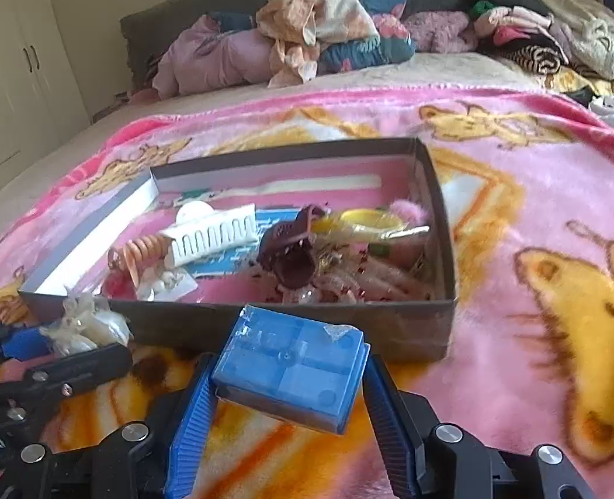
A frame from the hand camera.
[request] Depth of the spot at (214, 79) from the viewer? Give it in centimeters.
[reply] 126.0 cm
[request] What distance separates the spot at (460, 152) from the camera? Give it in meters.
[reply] 0.365 m
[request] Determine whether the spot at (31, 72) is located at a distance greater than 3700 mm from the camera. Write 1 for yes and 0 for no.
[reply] 0
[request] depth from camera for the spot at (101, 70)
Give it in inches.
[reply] 88.7 in
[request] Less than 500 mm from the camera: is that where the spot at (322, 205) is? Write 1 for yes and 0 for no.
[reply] 1
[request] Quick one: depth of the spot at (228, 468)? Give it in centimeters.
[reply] 13.8 cm
